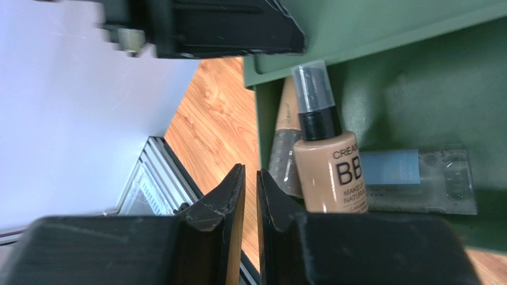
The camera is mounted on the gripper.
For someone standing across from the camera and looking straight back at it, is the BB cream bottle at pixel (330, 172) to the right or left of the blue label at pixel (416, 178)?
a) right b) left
a) right
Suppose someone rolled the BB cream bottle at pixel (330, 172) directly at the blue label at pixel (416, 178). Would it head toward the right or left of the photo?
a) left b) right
b) right
